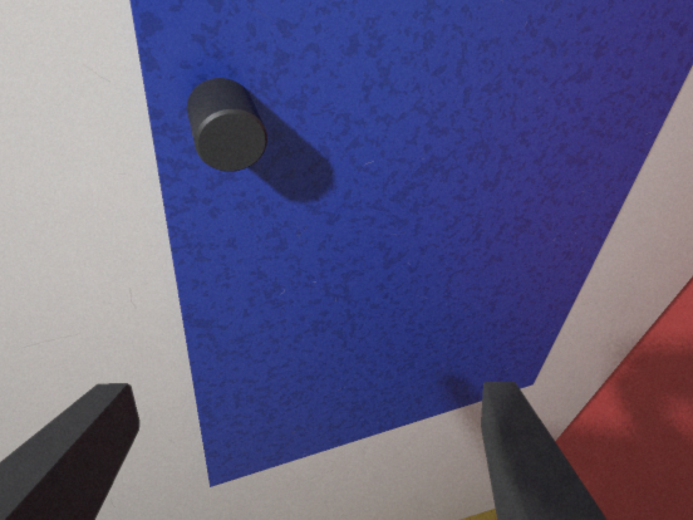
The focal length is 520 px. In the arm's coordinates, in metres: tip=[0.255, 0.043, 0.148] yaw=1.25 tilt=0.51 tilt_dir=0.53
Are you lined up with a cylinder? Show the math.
Cylinder: at (226, 124)
Spot straight below the gripper: (227, 151)
Error right in the picture ≈ 0.002 m
Error up in the picture ≈ 0.010 m
Picture right, in the arm's axes = (cos(yaw), sin(yaw)) = (cos(1.25), sin(1.25)) = (0.315, 0.949)
Picture up, in the arm's axes = (-sin(yaw), cos(yaw)) = (-0.949, 0.315)
Move = error right * picture right + error up * picture up = 0.002 * (0.315, 0.949) + 0.010 * (-0.949, 0.315) = (-0.009, 0.005) m
Goal = tip + move = (0.255, 0.043) + (-0.009, 0.005) = (0.246, 0.048) m
Distance to move = sqrt((-0.009)^2 + 0.005^2) = 0.010 m
Lined up (within 0.02 m)? 0.010 < 0.02, so yes
